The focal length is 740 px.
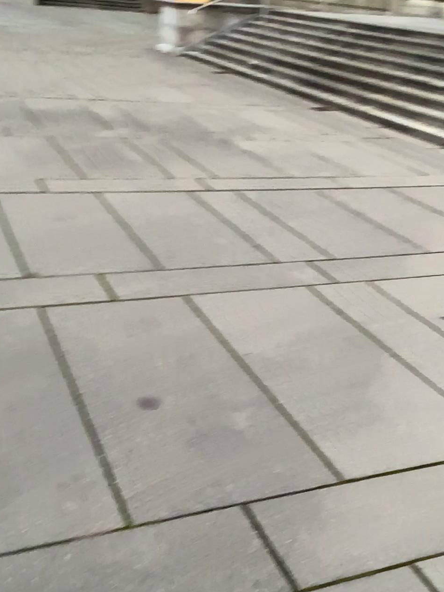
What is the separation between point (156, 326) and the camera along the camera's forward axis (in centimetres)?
359

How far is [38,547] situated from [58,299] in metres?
1.81

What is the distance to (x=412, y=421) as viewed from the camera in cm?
297

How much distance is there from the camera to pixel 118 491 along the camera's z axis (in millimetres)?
2412

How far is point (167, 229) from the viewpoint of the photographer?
4947 millimetres

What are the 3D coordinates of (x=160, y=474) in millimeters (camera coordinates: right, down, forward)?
(-208, 602, 2523)

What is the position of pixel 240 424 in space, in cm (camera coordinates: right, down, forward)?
(7, 50, 285)

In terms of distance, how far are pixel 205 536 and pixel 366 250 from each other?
3.02 metres

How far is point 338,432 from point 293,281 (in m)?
1.55

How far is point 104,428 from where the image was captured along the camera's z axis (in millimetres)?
2748

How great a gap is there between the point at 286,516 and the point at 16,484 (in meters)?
0.87

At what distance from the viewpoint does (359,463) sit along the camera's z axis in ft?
8.76

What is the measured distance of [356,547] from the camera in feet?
7.39

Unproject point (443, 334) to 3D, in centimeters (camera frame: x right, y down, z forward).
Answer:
(114, 20, 378)

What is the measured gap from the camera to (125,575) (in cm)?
208

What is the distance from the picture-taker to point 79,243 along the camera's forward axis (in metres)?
4.57
